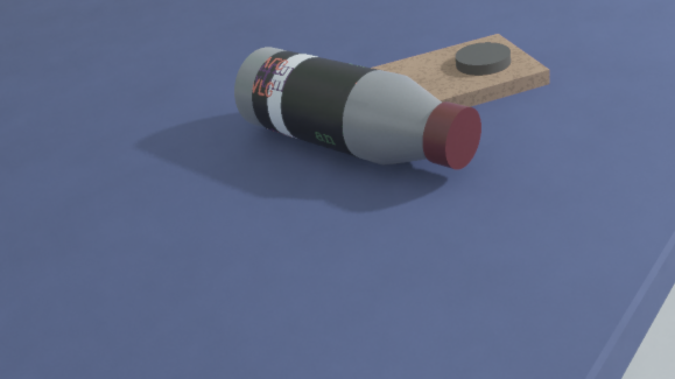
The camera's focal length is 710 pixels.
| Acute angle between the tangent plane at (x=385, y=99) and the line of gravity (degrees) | 55 |
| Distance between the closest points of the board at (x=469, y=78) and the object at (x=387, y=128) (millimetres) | 9 |
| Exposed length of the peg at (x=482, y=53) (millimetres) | 7 |
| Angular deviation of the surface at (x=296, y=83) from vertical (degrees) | 51 |
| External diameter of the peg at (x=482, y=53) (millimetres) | 33 |
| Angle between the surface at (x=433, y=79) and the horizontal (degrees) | 0 |
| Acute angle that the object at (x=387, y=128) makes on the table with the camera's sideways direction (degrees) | 42 |
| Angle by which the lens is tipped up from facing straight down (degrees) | 57 |
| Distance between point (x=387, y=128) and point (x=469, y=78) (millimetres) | 99 |
